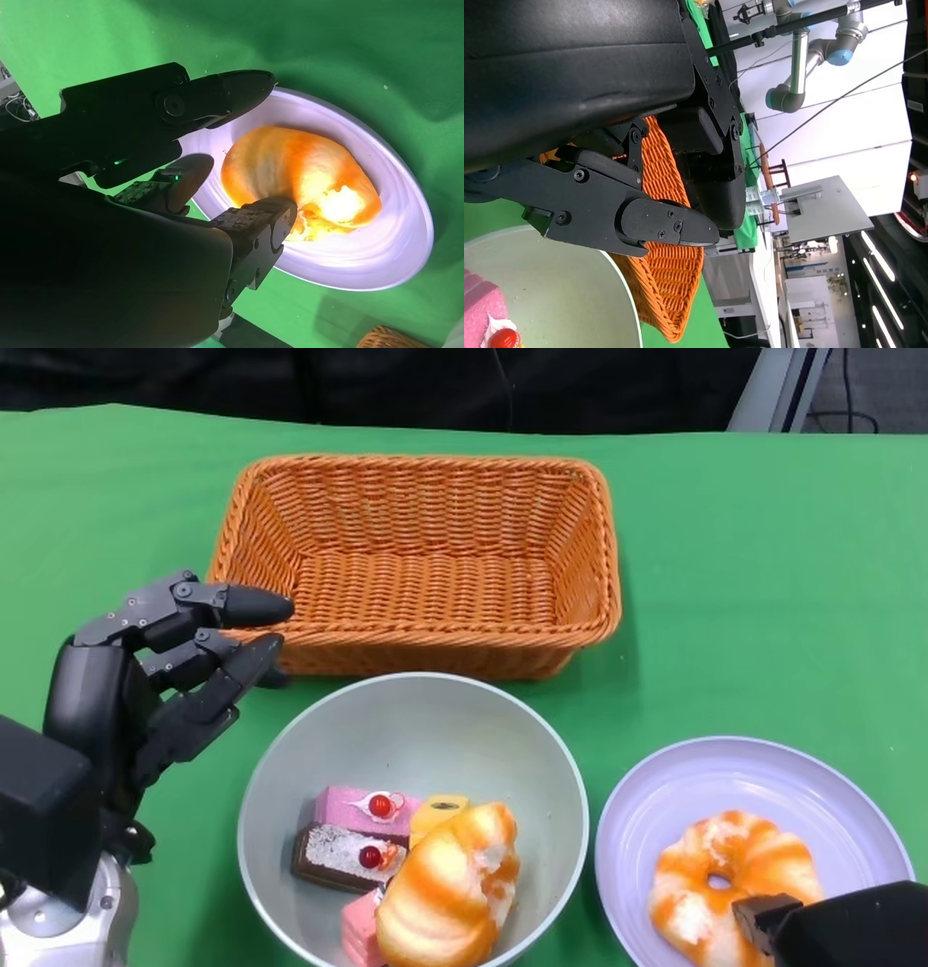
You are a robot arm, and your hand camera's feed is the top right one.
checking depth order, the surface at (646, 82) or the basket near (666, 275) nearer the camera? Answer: the surface at (646, 82)
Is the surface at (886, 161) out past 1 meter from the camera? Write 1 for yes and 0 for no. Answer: 1
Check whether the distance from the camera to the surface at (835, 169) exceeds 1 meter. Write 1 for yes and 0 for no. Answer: 1
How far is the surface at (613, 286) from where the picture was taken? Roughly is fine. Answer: 0.24 meters
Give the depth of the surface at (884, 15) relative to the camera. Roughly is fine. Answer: 1.53 meters
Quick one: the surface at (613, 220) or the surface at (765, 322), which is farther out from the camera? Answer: the surface at (765, 322)
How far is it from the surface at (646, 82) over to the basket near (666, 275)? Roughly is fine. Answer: 0.38 meters
